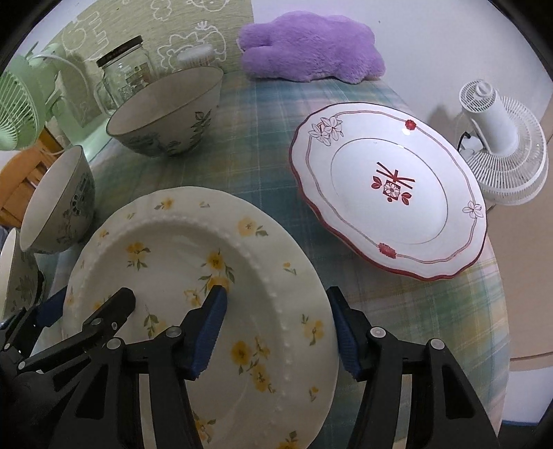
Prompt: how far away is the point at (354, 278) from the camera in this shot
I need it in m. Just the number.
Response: 0.134

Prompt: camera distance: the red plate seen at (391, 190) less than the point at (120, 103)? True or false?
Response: True

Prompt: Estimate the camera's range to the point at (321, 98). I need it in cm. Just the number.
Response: 23.0

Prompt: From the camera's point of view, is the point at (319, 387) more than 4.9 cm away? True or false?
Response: True

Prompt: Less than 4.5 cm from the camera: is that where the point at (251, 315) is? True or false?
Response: False

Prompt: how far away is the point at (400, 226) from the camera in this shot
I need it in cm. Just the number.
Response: 14.2

